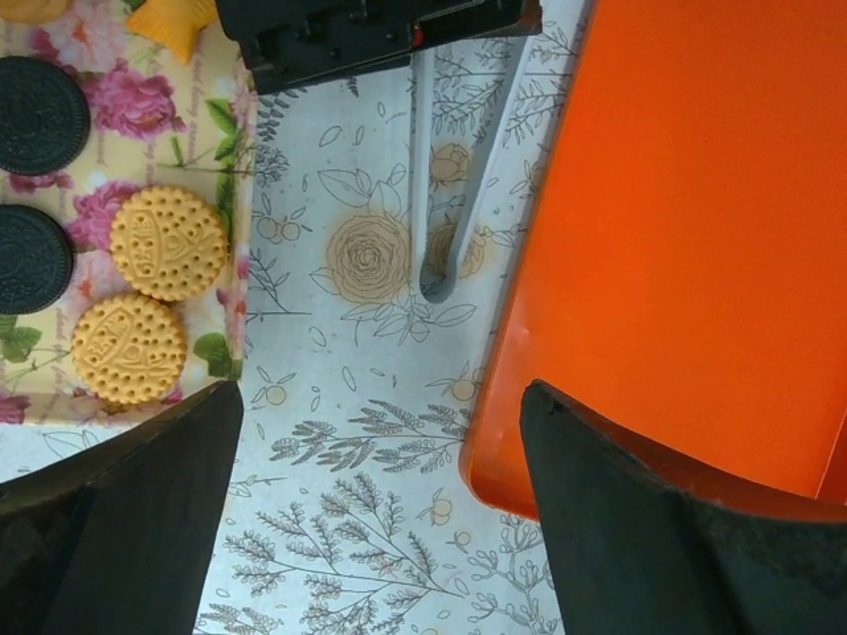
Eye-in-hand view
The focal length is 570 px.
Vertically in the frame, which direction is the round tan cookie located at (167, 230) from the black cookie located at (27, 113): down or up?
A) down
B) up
A)
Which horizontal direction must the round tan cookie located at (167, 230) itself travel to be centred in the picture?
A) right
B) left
A)
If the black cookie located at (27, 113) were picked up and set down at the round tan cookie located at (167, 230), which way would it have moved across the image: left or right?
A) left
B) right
B)
